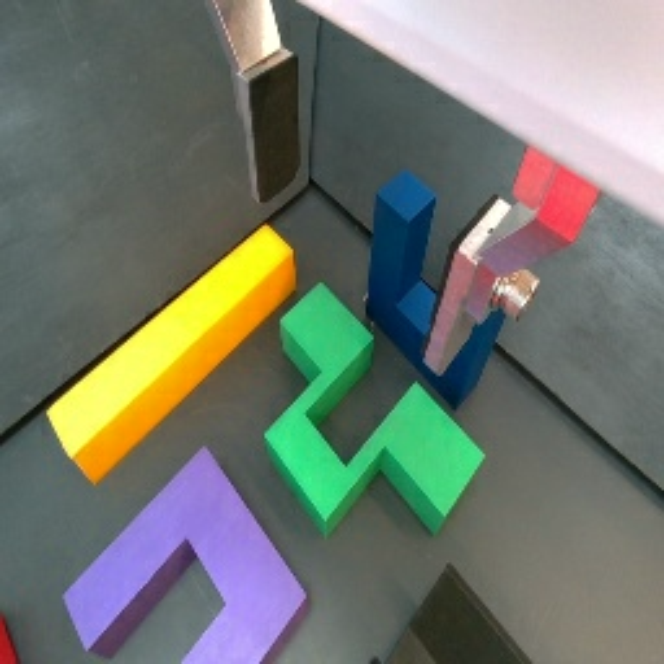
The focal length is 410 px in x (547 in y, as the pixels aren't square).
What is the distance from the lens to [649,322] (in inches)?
11.15

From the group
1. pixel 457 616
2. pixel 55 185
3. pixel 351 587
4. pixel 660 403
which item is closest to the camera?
pixel 457 616

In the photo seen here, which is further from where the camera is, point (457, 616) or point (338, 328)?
point (338, 328)

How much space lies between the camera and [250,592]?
23.1cm

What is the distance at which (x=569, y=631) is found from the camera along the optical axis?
0.812 feet

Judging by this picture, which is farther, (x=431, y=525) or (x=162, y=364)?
(x=162, y=364)

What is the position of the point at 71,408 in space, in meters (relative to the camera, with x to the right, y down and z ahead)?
(-0.173, 0.038, 0.276)

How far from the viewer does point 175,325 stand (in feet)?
1.006

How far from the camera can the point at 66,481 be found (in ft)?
0.956

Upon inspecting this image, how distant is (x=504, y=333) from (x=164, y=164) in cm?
30.8

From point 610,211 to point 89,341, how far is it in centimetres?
40.9

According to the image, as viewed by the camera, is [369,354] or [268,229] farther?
[268,229]

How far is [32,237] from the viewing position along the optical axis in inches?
11.96

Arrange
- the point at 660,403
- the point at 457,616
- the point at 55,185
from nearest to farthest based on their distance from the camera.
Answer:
the point at 457,616
the point at 660,403
the point at 55,185

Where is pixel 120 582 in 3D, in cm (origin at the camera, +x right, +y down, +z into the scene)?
(-11.8, 10.8, 23.3)

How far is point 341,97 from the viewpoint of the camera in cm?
41.5

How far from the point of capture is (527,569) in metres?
0.264

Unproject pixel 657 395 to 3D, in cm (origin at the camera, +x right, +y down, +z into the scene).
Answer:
(23.3, 3.2, 28.1)

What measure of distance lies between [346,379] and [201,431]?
11.4 centimetres

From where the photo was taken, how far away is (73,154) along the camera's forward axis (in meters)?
0.315

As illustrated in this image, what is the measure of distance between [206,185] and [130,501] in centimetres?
21.1

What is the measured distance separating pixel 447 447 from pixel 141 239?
275 millimetres

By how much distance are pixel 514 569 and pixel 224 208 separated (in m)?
0.320
